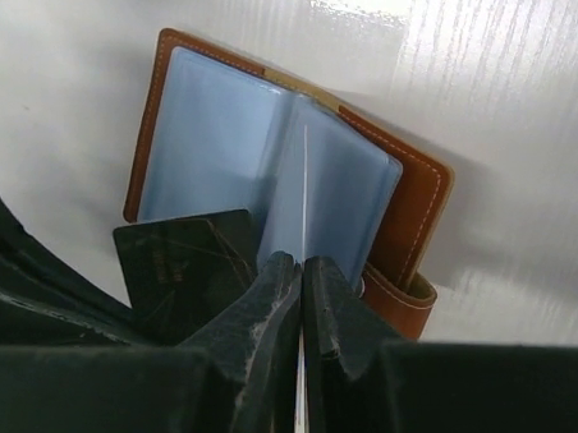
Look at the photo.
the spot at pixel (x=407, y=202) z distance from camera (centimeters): 19
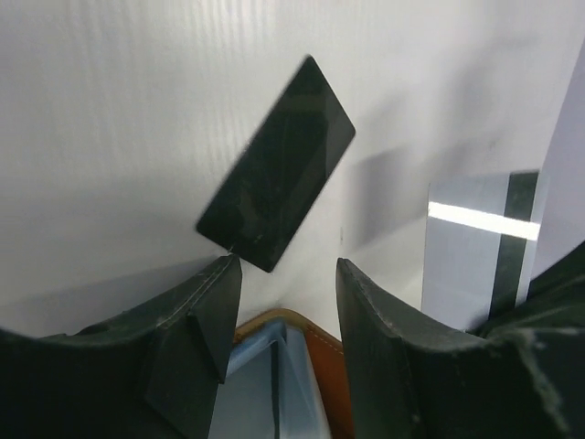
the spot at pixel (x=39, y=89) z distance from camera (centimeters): 9
